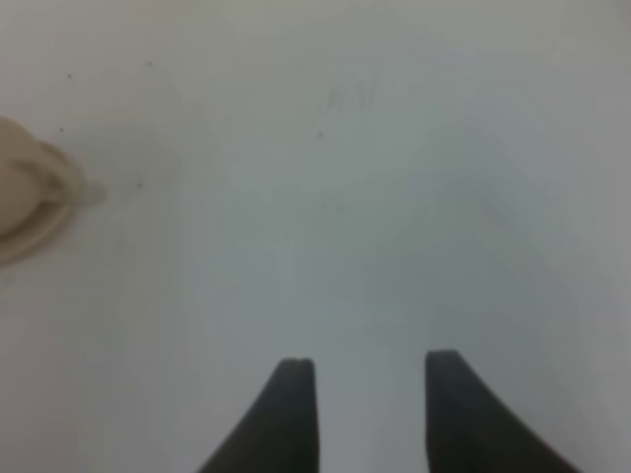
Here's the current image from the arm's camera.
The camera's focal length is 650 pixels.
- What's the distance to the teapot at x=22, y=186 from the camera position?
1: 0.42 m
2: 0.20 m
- 1
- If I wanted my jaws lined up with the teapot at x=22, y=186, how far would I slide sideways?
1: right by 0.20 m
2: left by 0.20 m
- 2
